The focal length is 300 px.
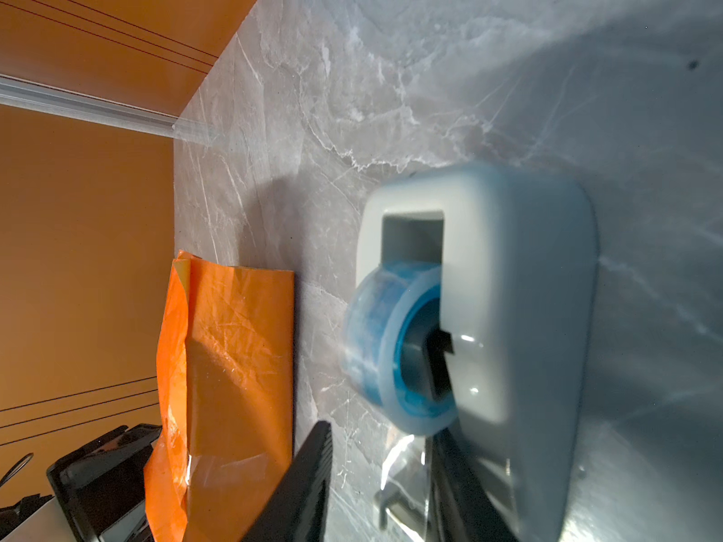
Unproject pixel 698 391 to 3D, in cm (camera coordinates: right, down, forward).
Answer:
(8.4, 2.8, 7.2)

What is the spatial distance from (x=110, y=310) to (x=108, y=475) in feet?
2.061

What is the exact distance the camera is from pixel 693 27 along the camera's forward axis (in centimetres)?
6.9

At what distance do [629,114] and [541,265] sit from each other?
0.052 meters

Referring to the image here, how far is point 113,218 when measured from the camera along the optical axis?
0.755m

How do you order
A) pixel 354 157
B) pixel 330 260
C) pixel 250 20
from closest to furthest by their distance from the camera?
pixel 354 157 < pixel 330 260 < pixel 250 20

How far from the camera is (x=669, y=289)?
75mm

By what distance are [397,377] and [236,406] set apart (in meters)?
0.193

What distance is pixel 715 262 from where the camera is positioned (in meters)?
0.068

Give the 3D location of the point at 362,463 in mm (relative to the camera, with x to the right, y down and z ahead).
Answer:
(1, 108, 185)

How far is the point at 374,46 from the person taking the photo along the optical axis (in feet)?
0.536

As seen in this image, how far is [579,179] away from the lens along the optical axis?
9.0 cm

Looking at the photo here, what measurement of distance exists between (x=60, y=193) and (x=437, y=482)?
3.095 ft

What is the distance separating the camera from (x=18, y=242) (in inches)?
26.61

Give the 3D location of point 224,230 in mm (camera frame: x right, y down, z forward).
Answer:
(-181, -52, 415)

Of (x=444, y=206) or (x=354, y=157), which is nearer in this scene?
(x=444, y=206)

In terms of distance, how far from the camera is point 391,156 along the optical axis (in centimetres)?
15.6

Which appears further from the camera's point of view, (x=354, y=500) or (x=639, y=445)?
(x=354, y=500)

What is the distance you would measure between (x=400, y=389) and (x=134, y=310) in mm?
934

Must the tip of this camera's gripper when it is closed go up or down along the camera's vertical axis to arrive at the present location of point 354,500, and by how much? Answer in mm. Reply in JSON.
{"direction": "down", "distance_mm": 85}

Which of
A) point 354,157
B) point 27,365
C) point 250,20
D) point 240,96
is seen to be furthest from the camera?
point 27,365

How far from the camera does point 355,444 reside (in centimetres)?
19.1

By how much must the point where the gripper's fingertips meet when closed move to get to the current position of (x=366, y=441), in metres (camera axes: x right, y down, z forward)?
(-0.001, 0.046, 0.086)

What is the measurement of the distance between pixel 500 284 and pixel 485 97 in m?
0.084

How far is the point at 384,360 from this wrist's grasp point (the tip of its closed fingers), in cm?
3.6

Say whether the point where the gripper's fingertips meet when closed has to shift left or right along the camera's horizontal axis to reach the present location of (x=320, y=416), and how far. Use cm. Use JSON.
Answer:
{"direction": "left", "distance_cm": 3.3}

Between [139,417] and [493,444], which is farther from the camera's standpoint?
[139,417]
